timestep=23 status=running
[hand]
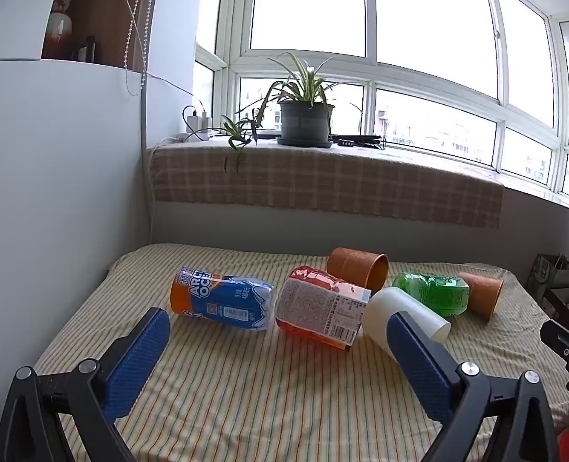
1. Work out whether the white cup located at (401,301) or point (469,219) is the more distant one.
point (469,219)
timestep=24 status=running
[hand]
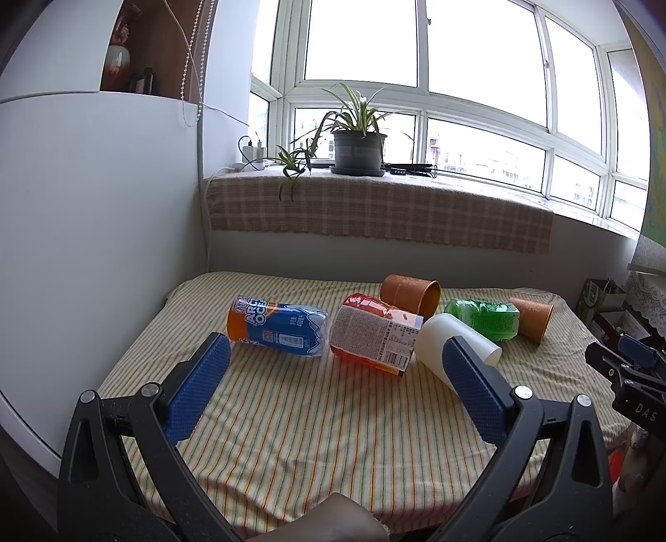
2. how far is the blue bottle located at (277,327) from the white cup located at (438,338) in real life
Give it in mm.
187 mm
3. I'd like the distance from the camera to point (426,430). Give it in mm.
211 mm
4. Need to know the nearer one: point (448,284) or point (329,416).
point (329,416)
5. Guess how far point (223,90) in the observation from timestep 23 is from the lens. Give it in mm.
1121 mm
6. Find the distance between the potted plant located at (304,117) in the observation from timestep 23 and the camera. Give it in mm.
592 mm
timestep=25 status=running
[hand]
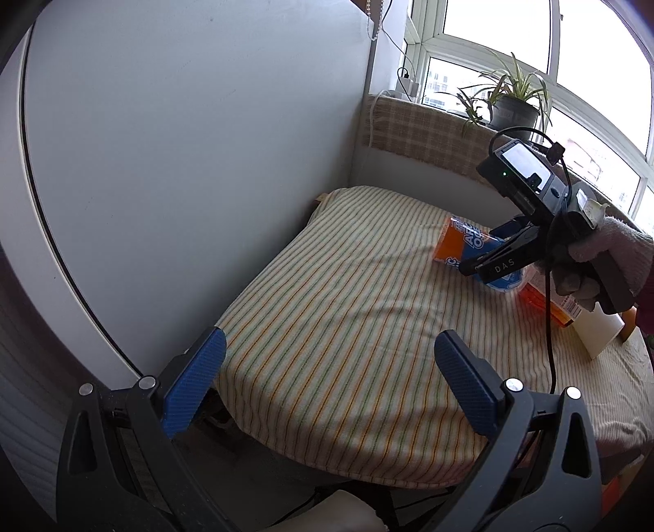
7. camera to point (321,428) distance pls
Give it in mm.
145 mm
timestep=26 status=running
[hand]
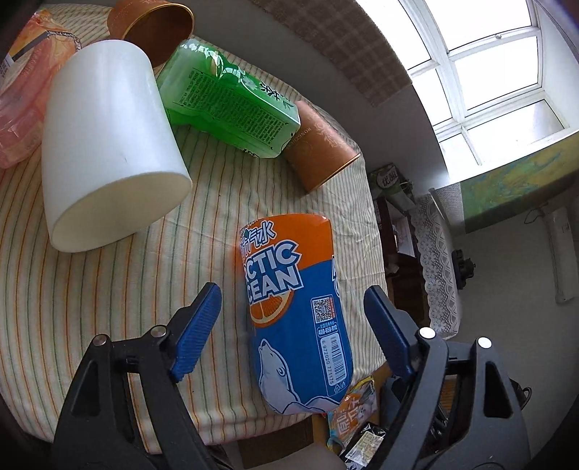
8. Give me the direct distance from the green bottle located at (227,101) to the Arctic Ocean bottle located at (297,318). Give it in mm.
142 mm
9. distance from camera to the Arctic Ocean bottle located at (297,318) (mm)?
111 mm
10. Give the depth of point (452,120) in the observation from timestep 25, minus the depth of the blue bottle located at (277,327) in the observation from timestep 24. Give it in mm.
154 mm
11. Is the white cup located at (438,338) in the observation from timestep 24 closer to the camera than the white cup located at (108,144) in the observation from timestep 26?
no
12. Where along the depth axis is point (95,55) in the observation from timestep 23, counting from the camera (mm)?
407 mm
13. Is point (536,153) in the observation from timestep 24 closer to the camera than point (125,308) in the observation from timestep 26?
no
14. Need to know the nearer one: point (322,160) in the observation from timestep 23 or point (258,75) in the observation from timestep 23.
point (322,160) in the observation from timestep 23
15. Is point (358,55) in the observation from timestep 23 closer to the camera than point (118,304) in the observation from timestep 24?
no
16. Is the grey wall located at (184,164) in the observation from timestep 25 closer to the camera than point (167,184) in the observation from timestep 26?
no
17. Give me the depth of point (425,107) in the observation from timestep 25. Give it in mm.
458 mm
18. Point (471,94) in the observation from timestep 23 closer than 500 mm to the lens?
no
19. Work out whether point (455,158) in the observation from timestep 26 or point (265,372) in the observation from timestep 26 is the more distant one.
point (455,158) in the observation from timestep 26
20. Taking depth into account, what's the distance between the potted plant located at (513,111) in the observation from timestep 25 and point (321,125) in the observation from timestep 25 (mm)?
498 mm
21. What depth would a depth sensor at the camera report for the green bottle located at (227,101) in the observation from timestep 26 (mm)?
129 mm
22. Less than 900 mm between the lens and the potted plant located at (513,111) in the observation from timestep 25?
yes
